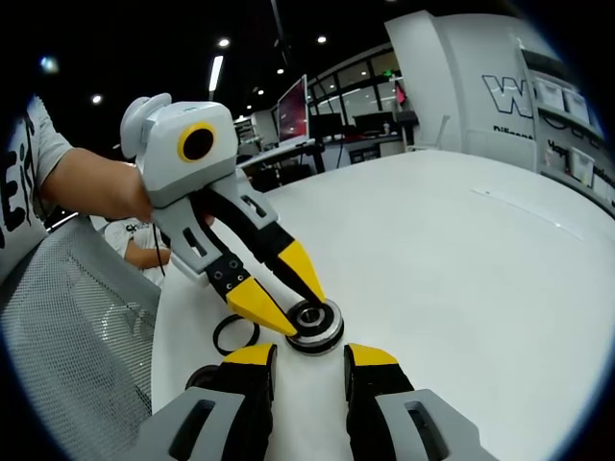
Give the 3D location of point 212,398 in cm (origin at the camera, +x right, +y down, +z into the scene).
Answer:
(-3.4, 5.4, 5.1)

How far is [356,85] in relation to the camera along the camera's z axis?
2687 mm

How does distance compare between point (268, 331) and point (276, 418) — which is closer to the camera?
point (276, 418)

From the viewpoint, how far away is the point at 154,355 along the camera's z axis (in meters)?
0.134

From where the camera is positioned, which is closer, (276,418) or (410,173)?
(276,418)

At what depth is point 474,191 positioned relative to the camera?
0.301 metres

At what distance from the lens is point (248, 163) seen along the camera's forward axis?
0.553 meters

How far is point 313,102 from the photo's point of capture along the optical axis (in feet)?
11.440

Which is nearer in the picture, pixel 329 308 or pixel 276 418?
pixel 276 418

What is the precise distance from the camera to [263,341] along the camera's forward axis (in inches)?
5.62

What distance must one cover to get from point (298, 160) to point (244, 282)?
96.64 inches

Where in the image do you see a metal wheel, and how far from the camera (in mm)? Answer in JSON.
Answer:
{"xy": [314, 325], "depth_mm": 125}

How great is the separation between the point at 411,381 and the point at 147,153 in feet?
0.692

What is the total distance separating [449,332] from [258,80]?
421.3cm

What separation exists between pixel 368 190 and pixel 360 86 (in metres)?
3.491

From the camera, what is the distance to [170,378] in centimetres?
11.3

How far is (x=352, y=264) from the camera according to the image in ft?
0.665

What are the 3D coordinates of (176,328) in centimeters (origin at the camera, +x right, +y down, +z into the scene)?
(-13.8, 8.8, 16.6)
